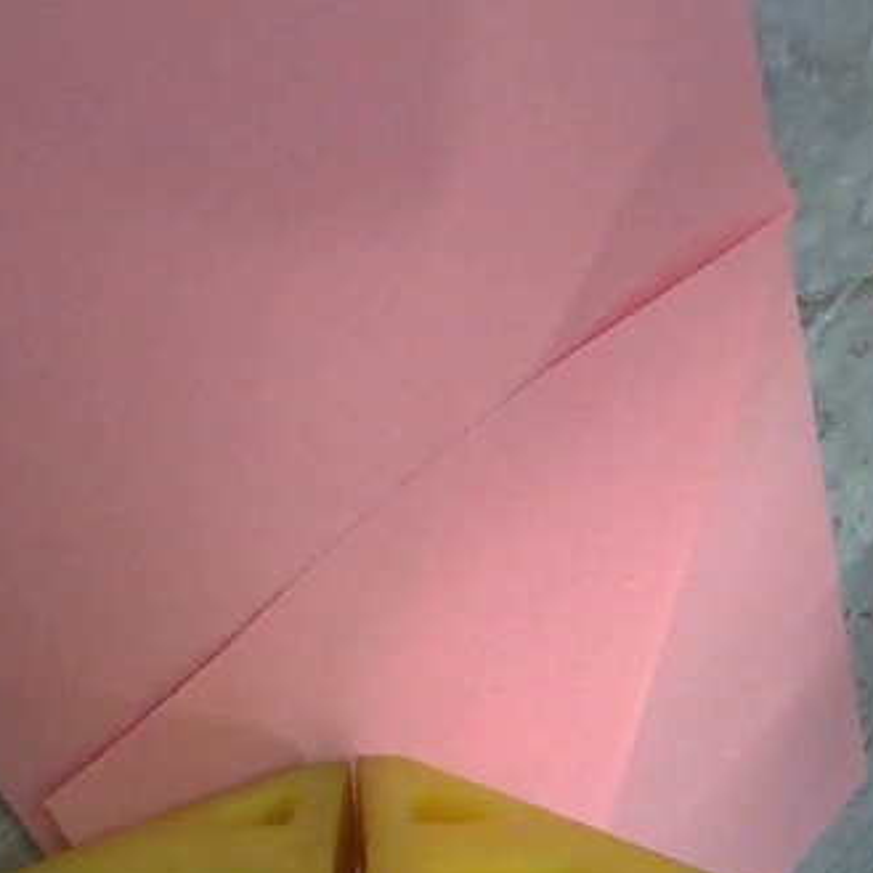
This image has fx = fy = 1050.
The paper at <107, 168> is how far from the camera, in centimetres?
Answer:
7.0 centimetres.
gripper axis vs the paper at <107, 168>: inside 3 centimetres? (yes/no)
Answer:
No.
